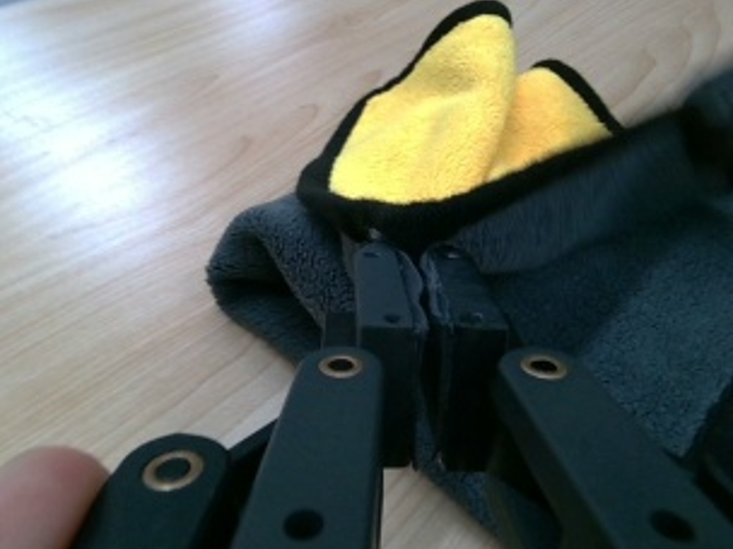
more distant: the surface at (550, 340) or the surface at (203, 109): surface at (203, 109)
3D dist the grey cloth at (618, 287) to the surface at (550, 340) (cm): 3.8
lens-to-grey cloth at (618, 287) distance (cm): 19.0
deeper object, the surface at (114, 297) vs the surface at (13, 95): surface at (13, 95)
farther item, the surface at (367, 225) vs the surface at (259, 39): surface at (259, 39)
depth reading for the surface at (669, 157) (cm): 19.0
